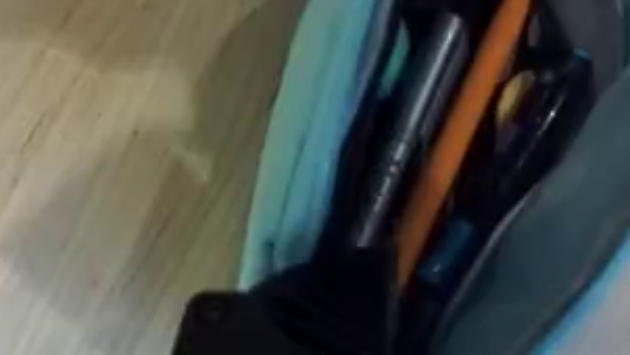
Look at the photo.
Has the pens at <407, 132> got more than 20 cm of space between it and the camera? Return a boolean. True
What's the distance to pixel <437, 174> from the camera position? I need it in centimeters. 24.1 cm.
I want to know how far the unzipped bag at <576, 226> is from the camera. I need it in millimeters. 210 mm.
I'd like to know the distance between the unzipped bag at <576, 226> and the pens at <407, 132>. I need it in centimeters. 6.2 cm.
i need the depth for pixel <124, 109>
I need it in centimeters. 25.9 cm.
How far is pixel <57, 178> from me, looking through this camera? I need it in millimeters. 255 mm.
